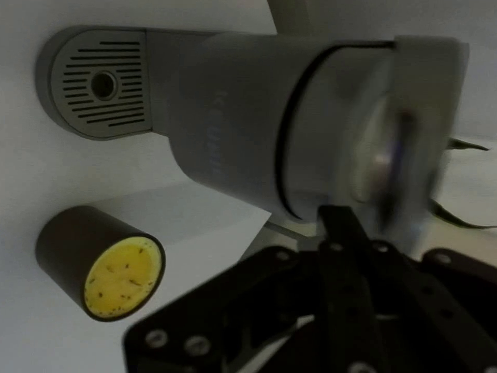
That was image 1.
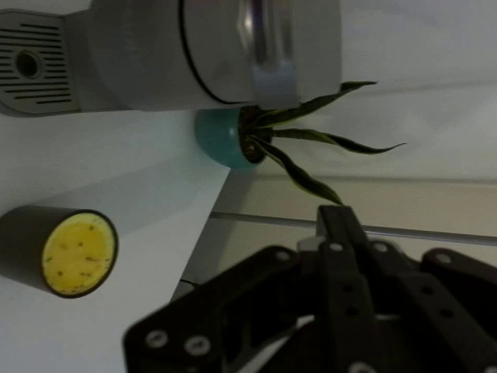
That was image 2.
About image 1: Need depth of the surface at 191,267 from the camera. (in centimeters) 59.0
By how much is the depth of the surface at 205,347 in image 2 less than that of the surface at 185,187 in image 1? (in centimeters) 44.6
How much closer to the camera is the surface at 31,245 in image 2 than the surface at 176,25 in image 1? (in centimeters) 6.3
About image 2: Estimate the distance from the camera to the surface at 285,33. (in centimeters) 28.3
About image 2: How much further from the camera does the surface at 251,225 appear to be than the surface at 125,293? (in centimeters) 66.3
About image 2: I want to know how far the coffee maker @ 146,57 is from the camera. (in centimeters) 27.3
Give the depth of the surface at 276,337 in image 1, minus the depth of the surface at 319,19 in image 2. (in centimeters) -24.8
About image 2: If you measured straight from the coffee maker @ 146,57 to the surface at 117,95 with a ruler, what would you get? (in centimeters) 5.7
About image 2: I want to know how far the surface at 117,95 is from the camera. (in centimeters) 31.5
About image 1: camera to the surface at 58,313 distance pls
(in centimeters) 44.4
